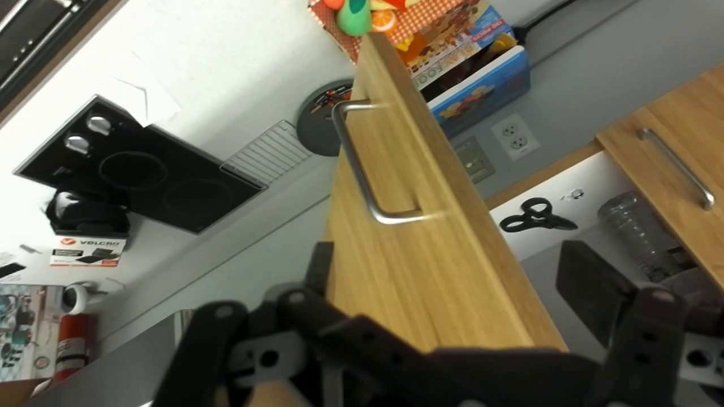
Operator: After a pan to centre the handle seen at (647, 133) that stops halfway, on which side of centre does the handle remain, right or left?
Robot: right
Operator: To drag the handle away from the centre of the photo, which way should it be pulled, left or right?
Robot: right
